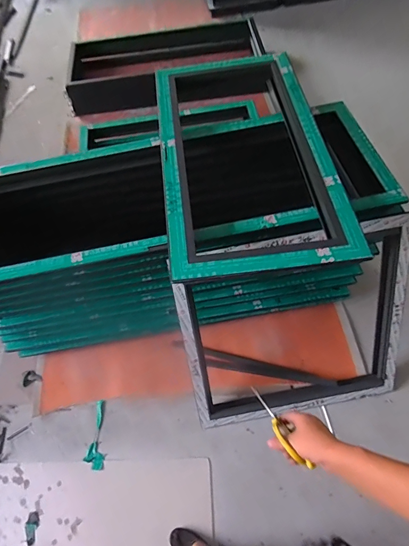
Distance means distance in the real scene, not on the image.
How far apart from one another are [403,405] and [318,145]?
101.9 centimetres

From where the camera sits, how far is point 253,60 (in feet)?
4.609

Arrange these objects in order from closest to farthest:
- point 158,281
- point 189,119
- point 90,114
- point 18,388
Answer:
point 158,281
point 18,388
point 189,119
point 90,114

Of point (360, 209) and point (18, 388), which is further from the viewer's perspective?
point (18, 388)

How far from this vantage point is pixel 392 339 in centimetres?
133.0

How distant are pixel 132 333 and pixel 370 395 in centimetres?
100.2

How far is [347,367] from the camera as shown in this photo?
1.525m

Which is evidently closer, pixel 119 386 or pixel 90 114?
pixel 119 386

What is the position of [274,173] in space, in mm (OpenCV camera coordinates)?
(306, -433, 1626)

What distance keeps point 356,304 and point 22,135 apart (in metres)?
2.364

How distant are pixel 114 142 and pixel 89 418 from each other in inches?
59.67

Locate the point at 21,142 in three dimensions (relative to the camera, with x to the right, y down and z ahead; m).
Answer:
(-1.234, -0.876, 2.417)

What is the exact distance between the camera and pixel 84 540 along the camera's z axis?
3.857ft

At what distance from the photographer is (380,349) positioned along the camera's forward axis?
139.8cm

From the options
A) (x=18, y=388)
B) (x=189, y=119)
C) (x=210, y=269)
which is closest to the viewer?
(x=210, y=269)

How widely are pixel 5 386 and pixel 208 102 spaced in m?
2.066

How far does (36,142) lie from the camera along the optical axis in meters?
2.435

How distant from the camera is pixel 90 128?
81.40 inches

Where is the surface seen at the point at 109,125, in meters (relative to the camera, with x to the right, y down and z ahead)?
(-0.543, -0.834, 2.074)

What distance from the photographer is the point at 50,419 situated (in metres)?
1.389

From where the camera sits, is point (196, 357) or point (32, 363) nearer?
point (196, 357)

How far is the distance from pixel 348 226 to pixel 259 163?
30.91 inches

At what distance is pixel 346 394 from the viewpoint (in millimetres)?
1416
